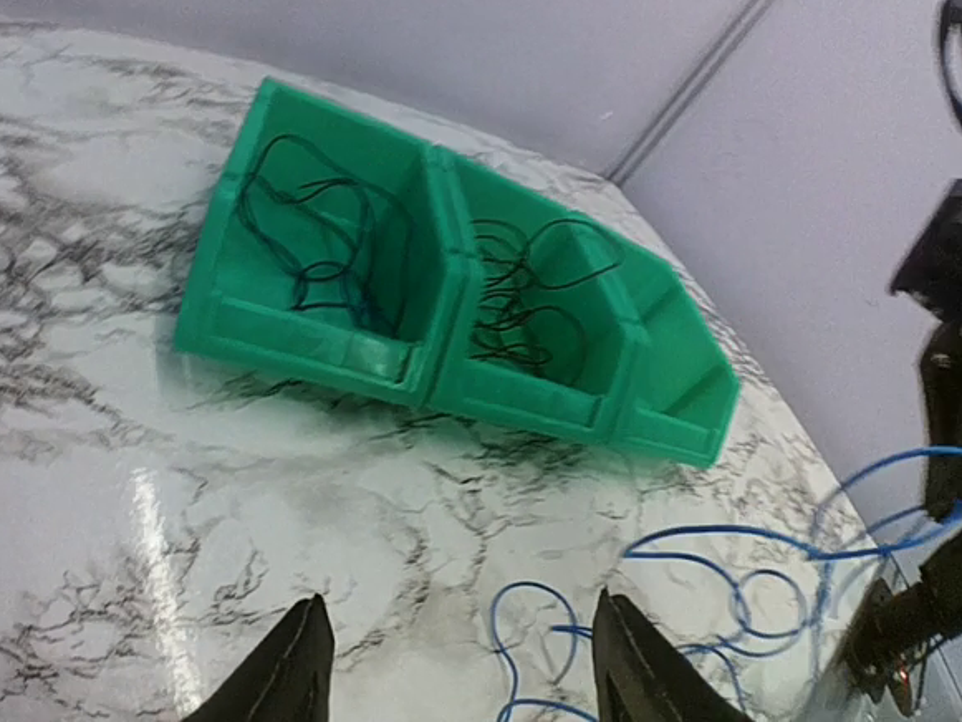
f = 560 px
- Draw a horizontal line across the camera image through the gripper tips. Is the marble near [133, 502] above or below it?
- The marble near [133, 502] appears above the gripper tips in the camera image.
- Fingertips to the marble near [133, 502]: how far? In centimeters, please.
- That's about 15.6 cm.
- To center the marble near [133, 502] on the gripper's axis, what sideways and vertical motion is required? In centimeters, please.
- Move 12.6 cm left and 4.8 cm down.
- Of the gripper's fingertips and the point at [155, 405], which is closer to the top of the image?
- The point at [155, 405] is nearer the top of the image than the gripper's fingertips.
